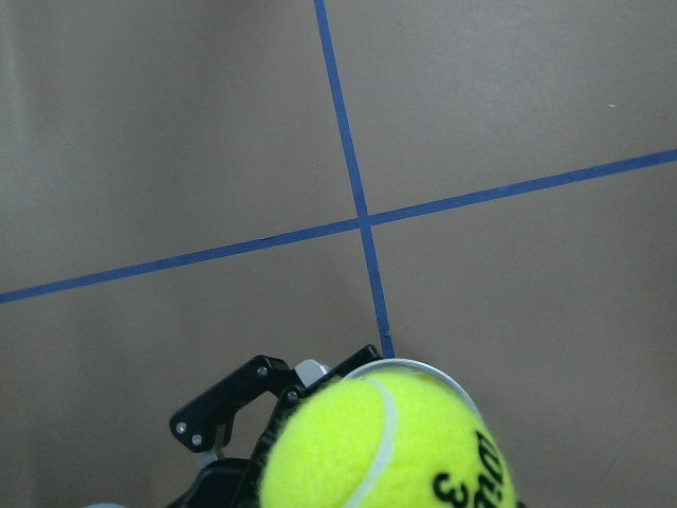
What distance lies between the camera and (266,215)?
1.532 feet

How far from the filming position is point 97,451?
457 mm

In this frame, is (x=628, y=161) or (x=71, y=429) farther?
(x=71, y=429)

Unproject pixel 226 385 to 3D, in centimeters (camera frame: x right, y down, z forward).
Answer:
(-5.1, 6.1, 22.2)

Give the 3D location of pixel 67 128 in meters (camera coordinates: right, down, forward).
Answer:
(-0.290, -0.132, 0.520)

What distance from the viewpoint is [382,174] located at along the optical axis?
454mm

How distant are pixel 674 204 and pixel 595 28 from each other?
0.17 metres

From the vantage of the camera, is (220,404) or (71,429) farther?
(71,429)

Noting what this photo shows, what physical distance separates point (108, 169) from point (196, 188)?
0.10 m

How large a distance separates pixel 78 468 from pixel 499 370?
39.7cm

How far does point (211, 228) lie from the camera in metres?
0.47

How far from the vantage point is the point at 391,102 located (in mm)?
464

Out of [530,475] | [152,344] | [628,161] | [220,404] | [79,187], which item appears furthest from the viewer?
[79,187]

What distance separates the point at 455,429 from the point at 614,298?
0.34m

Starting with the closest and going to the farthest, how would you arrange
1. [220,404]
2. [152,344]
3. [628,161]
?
[220,404], [628,161], [152,344]

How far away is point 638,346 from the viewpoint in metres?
0.40

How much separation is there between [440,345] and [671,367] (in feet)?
0.60

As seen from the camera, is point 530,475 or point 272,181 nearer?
point 530,475

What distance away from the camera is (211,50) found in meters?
0.51

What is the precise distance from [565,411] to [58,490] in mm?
463

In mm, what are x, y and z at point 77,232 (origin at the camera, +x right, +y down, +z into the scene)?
(-266, -20, 498)

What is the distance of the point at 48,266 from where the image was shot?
0.50 metres

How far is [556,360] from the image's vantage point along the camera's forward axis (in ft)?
1.32
